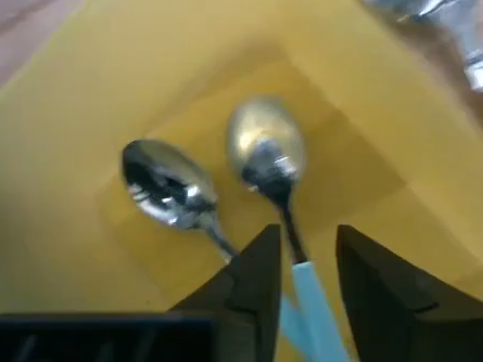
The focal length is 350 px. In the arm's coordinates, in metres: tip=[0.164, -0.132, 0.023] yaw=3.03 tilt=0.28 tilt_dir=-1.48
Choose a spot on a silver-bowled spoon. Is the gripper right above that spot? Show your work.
Silver-bowled spoon: pixel (274, 165)
Going straight down, the gripper lands at: (307, 216)
Error right in the picture ~ -0.013 m
Error up in the picture ~ 0.023 m
Picture right, in the arm's axes = (cos(yaw), sin(yaw)) = (cos(3.03), sin(3.03)) = (-0.994, 0.111)
Picture up, in the arm's axes = (-sin(yaw), cos(yaw)) = (-0.111, -0.994)
Move = error right * picture right + error up * picture up = -0.013 * (-0.994, 0.111) + 0.023 * (-0.111, -0.994) = (0.010, -0.024) m
Goal = tip + move = (0.164, -0.132) + (0.010, -0.024) = (0.174, -0.156) m
Distance to move = sqrt(0.010**2 + (-0.024)**2) = 0.026 m
Lined up (within 0.02 m)? 0.026 >= 0.02, so no
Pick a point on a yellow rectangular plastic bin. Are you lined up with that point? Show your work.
Yellow rectangular plastic bin: pixel (56, 185)
Going straight down, the gripper lands at: (307, 216)
Error right in the picture ~ -0.108 m
Error up in the picture ~ 0.013 m
Picture right, in the arm's axes = (cos(yaw), sin(yaw)) = (cos(3.03), sin(3.03)) = (-0.994, 0.111)
Picture up, in the arm's axes = (-sin(yaw), cos(yaw)) = (-0.111, -0.994)
Move = error right * picture right + error up * picture up = -0.108 * (-0.994, 0.111) + 0.013 * (-0.111, -0.994) = (0.106, -0.025) m
Goal = tip + move = (0.164, -0.132) + (0.106, -0.025) = (0.270, -0.157) m
Distance to move = sqrt(0.106**2 + (-0.025)**2) = 0.109 m
Lined up (within 0.02 m)? 0.109 >= 0.02, so no
